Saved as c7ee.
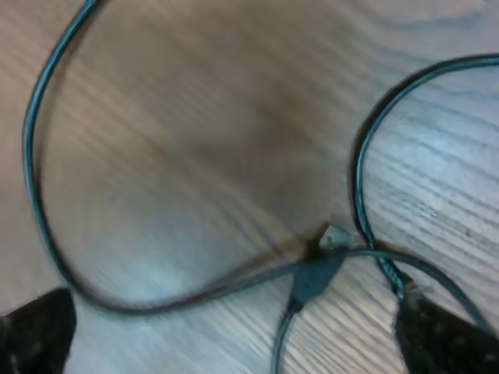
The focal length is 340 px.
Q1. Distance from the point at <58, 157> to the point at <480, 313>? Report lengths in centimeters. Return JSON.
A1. {"answer_cm": 23}

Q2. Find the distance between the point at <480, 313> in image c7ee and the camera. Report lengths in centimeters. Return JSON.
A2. {"answer_cm": 16}

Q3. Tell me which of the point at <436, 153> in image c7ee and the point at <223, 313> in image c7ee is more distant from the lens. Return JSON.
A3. {"answer": "point at <223, 313> in image c7ee"}

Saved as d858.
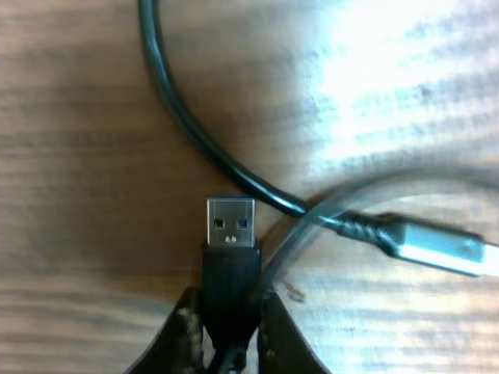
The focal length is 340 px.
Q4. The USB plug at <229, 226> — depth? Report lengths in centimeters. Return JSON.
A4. {"answer_cm": 9}

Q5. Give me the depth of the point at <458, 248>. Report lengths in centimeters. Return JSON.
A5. {"answer_cm": 9}

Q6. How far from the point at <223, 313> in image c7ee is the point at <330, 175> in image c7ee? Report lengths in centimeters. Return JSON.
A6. {"answer_cm": 9}

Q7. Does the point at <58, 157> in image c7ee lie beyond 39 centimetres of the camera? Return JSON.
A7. {"answer": false}

